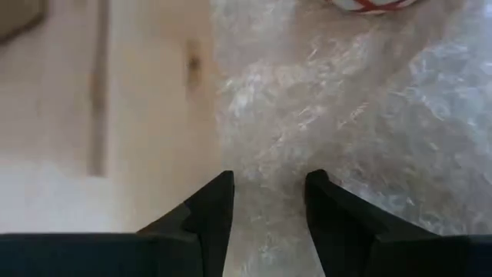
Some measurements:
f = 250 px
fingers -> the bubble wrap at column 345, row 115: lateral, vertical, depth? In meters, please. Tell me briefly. Move 0.028 metres to the right, 0.032 metres up and 0.002 metres back.
